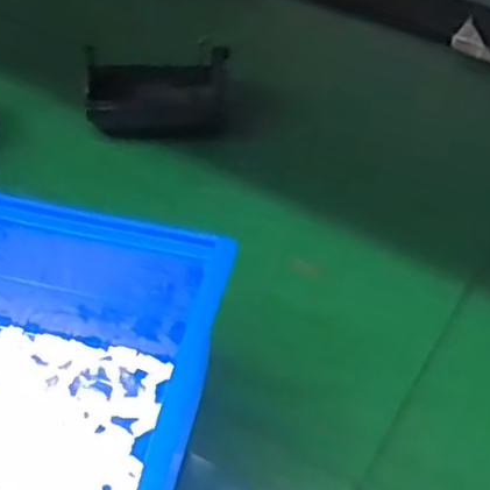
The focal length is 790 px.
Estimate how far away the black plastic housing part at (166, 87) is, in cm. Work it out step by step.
Edges: (85, 93), (228, 93)
Real size ~ 7.3 cm
Size in the image = 228 - 85 = 143 px
Distance = focal length * real size / size in the image = 790 * 7.3 / 143 = 40.3 cm
